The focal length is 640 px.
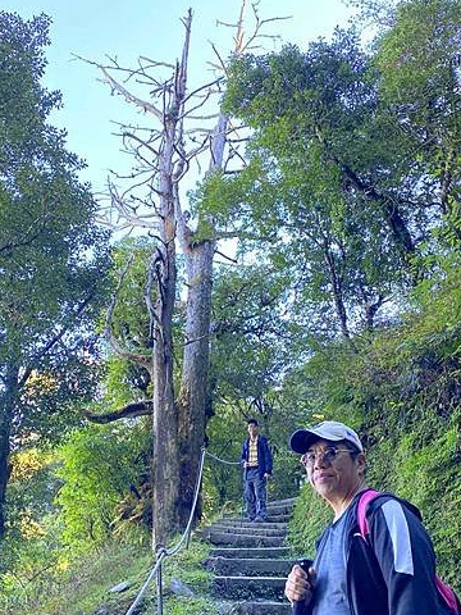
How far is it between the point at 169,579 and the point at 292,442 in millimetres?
5408

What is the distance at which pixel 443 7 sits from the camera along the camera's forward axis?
8409mm

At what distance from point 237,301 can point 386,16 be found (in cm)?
780

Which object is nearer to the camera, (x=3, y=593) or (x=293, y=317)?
(x=3, y=593)

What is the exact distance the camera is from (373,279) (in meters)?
10.1

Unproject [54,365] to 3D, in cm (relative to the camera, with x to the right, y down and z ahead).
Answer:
(-341, 113, 1236)

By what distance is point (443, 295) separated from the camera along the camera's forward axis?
6346mm

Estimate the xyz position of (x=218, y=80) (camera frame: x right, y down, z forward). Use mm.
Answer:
(-253, -4714, 13289)

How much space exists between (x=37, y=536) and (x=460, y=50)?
1314cm

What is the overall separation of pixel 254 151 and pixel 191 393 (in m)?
4.57

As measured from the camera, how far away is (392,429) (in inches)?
281

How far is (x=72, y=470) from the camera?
50.6ft

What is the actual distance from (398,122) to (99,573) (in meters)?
8.34

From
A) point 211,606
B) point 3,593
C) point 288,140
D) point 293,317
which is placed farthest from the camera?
point 293,317

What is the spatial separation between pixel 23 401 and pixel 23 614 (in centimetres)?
469

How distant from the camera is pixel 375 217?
9670mm

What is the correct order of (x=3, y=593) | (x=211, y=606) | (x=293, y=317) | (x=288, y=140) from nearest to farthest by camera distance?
1. (x=211, y=606)
2. (x=288, y=140)
3. (x=3, y=593)
4. (x=293, y=317)

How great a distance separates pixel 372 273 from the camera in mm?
9997

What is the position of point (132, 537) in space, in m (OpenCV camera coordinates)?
(-2.01, 4.70, 13.08)

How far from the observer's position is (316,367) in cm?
898

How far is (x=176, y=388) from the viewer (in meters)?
13.5

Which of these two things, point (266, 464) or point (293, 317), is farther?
point (293, 317)
